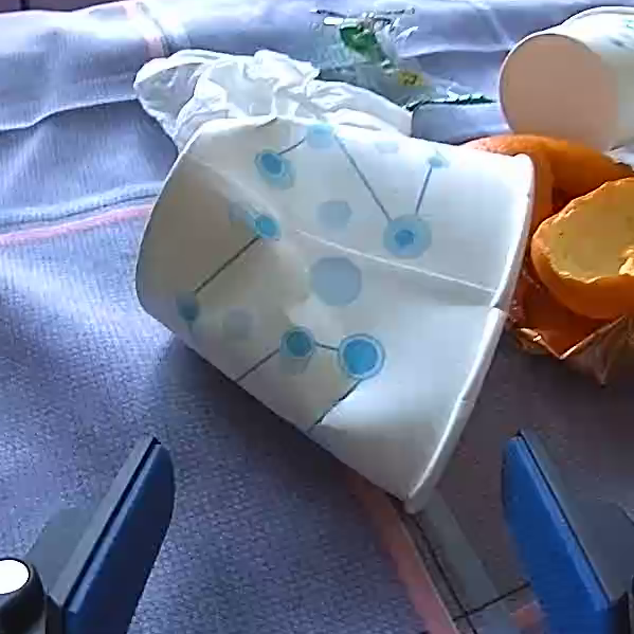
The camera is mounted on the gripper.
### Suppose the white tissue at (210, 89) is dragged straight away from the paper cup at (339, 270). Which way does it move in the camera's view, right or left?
Left

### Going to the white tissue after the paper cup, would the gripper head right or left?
Left

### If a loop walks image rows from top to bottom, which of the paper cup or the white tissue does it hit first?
The white tissue

